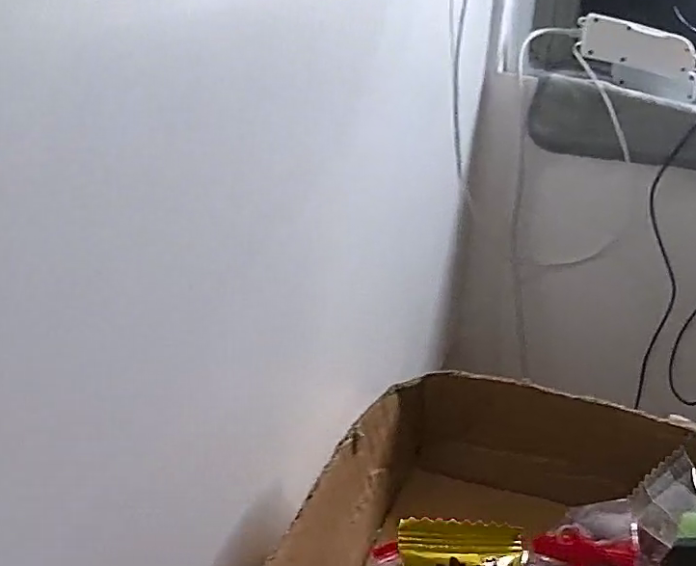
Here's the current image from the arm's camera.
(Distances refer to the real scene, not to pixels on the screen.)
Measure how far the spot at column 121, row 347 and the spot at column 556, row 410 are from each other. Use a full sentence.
The Euclidean distance from the spot at column 121, row 347 to the spot at column 556, row 410 measures 0.203 metres.
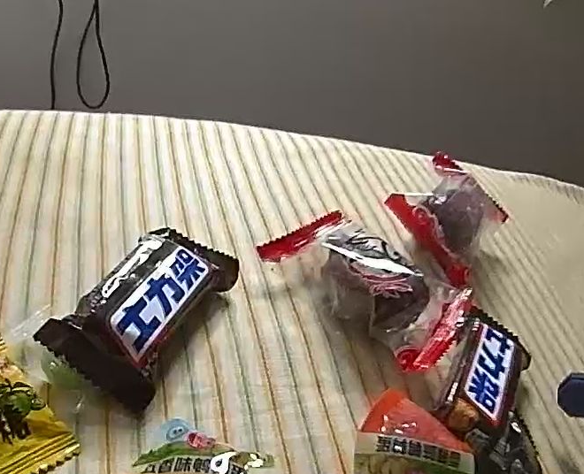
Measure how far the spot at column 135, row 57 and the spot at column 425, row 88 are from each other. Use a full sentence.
The Euclidean distance from the spot at column 135, row 57 to the spot at column 425, row 88 measures 0.377 metres.
